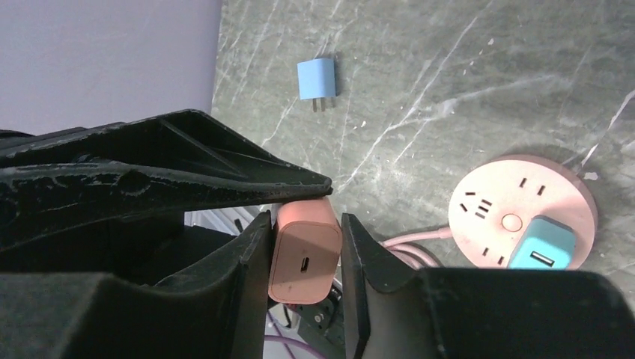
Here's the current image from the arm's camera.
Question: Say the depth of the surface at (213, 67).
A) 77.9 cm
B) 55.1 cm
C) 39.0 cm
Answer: B) 55.1 cm

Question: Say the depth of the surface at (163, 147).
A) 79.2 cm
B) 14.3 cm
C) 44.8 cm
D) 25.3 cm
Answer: B) 14.3 cm

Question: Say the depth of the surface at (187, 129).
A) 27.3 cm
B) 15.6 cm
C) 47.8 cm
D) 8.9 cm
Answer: B) 15.6 cm

